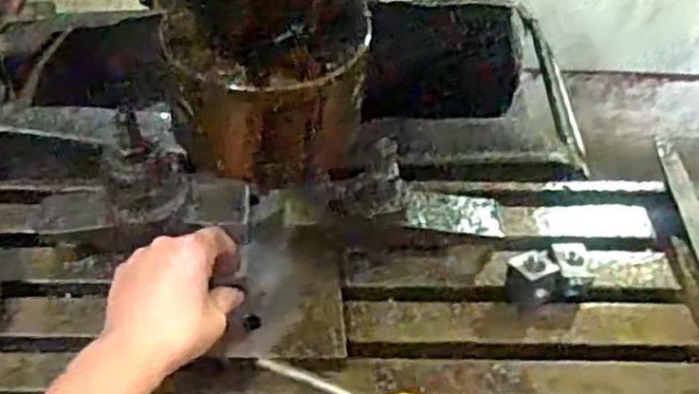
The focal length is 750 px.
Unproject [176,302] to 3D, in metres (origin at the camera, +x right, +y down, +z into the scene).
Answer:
(-0.104, 0.063, 0.438)

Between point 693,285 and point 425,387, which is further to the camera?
point 693,285

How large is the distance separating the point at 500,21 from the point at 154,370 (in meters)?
0.532

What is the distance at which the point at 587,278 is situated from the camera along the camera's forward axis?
58.1 cm

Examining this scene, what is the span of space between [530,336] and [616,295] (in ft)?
0.265

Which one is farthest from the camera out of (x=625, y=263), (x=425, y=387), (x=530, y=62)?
(x=530, y=62)

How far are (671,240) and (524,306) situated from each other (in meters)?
0.170

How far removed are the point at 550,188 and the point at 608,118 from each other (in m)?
1.479

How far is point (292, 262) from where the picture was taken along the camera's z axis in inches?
21.73

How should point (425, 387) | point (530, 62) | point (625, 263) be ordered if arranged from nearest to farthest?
point (425, 387)
point (625, 263)
point (530, 62)

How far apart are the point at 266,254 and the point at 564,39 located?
1470 millimetres

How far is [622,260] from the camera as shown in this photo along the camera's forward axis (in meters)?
0.629

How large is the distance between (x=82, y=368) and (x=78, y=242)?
200 millimetres

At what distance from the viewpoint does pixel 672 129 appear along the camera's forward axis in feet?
6.830

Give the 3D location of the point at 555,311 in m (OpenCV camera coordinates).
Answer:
(0.147, 0.085, 0.576)

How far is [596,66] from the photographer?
191.0 cm

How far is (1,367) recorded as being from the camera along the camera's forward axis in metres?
0.508

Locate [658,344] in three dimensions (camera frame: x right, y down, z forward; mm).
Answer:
(218, 107, 576)

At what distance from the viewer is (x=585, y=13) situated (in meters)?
1.822

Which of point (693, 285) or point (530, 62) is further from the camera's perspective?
point (530, 62)

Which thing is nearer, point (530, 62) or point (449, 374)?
point (449, 374)

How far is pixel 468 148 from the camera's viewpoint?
2.207 ft

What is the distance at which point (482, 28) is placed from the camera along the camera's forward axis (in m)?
0.794
